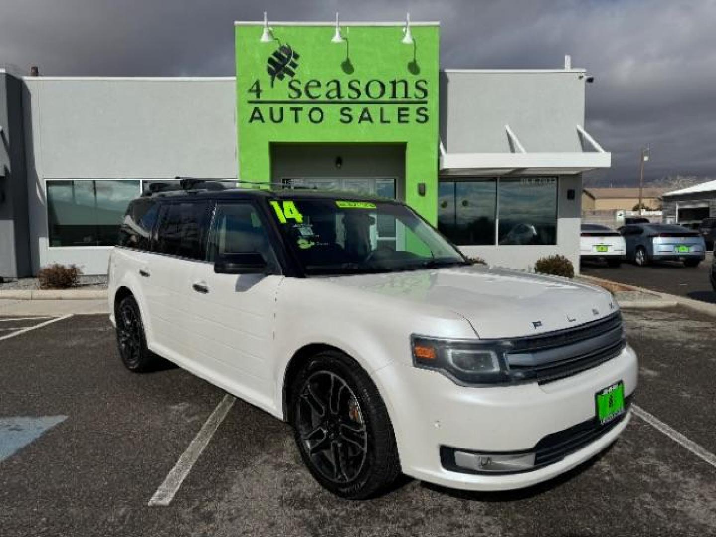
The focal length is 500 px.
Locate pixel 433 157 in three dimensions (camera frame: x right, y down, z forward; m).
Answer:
(1.87, -2.73, 12.23)

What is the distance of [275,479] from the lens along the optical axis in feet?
10.1

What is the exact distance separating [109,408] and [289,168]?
32.5 ft

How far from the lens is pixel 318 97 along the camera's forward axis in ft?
39.4

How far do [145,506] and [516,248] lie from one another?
1208 cm

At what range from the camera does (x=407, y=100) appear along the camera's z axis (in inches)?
474

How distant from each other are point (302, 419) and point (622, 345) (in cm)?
203

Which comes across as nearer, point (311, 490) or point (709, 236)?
point (311, 490)

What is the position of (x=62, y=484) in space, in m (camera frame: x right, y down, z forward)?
(-1.79, 1.31, 3.01)

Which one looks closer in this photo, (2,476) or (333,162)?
(2,476)

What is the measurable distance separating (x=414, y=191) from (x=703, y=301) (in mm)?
6416

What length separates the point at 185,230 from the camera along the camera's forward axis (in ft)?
13.9

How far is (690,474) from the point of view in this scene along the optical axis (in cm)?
312

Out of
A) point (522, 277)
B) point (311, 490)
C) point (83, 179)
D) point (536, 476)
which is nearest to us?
point (536, 476)

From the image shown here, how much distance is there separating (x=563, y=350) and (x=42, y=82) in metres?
14.5

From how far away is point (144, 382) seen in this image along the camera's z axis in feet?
16.0

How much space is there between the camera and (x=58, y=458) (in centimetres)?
333

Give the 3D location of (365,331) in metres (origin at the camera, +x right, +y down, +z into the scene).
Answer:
(0.04, 0.33, 2.58)

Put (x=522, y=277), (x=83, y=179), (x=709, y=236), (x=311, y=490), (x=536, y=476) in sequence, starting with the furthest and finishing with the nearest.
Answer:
(x=709, y=236) → (x=83, y=179) → (x=522, y=277) → (x=311, y=490) → (x=536, y=476)

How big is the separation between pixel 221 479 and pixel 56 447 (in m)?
1.35

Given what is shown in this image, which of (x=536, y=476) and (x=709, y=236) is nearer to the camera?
(x=536, y=476)

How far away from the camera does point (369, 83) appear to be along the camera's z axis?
12008 mm

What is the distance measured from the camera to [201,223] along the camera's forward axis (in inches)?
160
